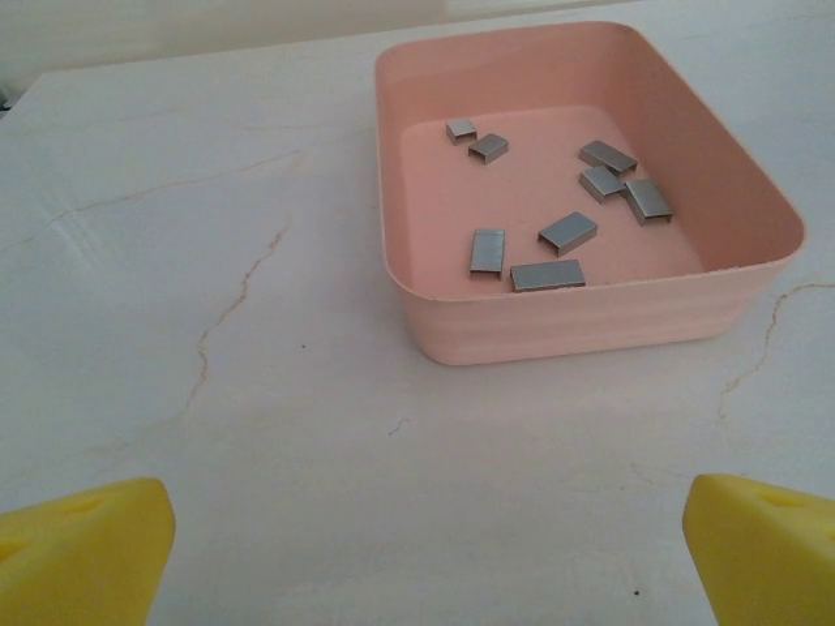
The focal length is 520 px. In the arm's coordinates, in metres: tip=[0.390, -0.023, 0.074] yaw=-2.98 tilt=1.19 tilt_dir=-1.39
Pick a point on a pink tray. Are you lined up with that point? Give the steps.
Pink tray: pixel (561, 88)
Where the gripper would land, going straight down: (441, 592)
Gap right in the picture ≈ 0.076 m
Gap up in the picture ≈ 0.245 m
Picture right, in the arm's axes = (cos(yaw), sin(yaw)) = (cos(-2.98), sin(-2.98)) = (-0.987, -0.161)
Picture up, in the arm's axes = (-sin(yaw), cos(yaw)) = (0.161, -0.987)
Move = gap right * picture right + gap up * picture up = 0.076 * (-0.987, -0.161) + 0.245 * (0.161, -0.987) = (-0.036, -0.254) m
New position = tip + move = (0.390, -0.023) + (-0.036, -0.254) = (0.354, -0.277) m
Length of the move = sqrt((-0.036)^2 + (-0.254)^2) = 0.257 m
Lined up (within 0.02 m)? 0.257 >= 0.02, so no
